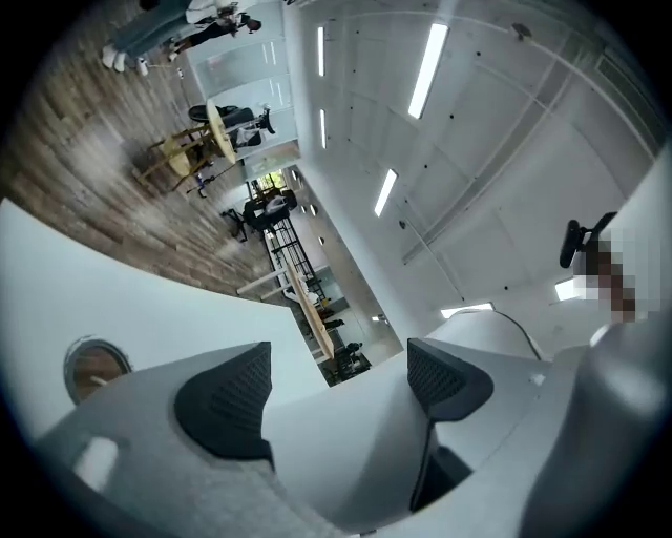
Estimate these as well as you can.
### The point at 467,186 and the point at 195,312: which one is nearer to the camera?
The point at 195,312.

### Can you tell me whether the point at 219,245 or the point at 459,227 is closer to the camera?
The point at 219,245.

### Distance between the point at 328,343 and the point at 195,312 please
1.55 m.

### Would you say the point at 273,266 sits under 5 m away from the camera? (yes/no)
Yes.

### what depth is the point at 215,250 at
1.48 m.

### How far is the point at 273,266 located from the point at 215,250?
2.55 m.

### Tell me how far into the scene the point at 328,343 sits, measured from the camera.
1.54 m.

